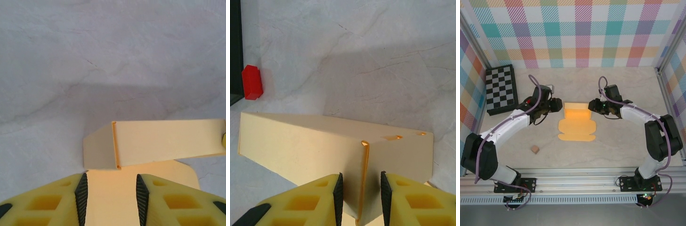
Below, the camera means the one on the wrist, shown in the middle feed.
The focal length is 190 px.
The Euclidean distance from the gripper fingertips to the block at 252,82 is three hundred fifty-seven millimetres.
